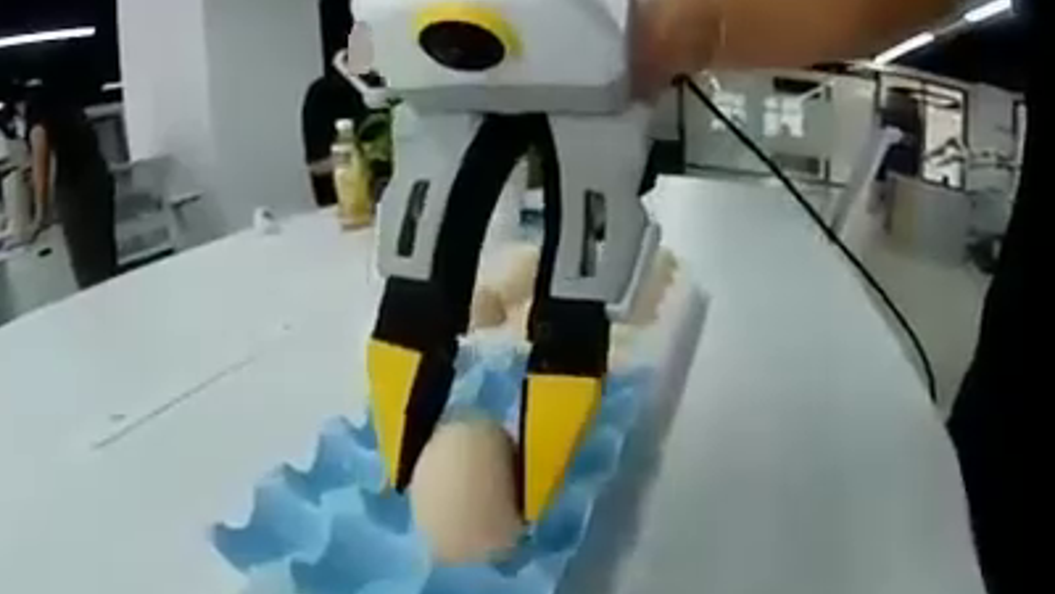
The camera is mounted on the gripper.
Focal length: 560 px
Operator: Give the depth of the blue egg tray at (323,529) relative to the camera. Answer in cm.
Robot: 22.2 centimetres
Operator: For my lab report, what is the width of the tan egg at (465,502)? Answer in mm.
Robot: 33 millimetres
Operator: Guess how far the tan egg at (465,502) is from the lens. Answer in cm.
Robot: 16.8 centimetres
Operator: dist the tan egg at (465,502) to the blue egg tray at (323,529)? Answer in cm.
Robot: 8.2 centimetres
